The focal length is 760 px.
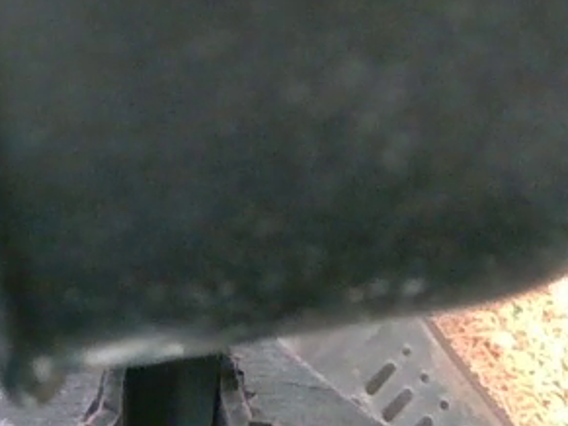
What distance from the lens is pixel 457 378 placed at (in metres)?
0.229

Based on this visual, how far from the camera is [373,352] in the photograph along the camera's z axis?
0.245 metres

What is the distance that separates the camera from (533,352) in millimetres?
272

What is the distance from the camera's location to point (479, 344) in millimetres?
294

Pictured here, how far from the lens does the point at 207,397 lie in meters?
0.093

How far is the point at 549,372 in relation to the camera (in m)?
0.266

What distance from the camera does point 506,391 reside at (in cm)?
28.3

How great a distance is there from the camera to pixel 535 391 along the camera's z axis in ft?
0.891
